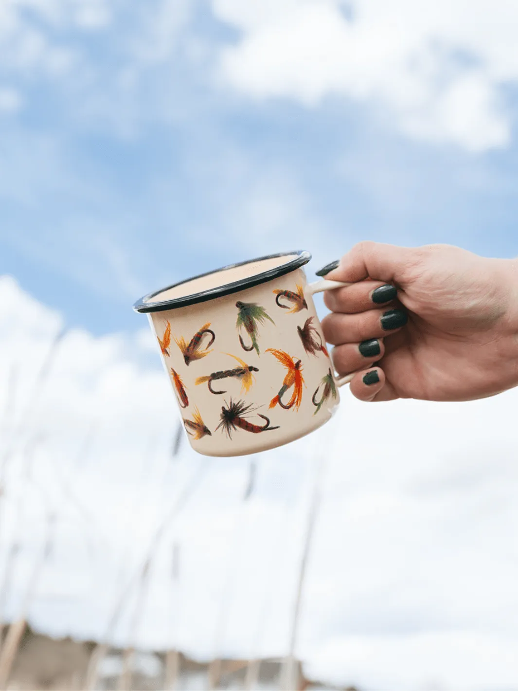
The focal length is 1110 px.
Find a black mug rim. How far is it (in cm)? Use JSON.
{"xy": [224, 288], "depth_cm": 51.1}
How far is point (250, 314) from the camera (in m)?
0.52
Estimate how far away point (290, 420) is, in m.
0.53
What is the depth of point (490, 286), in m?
0.59
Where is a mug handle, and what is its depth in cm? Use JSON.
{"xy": [320, 289], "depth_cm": 56.4}
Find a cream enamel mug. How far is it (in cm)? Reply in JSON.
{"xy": [245, 354], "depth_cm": 52.1}
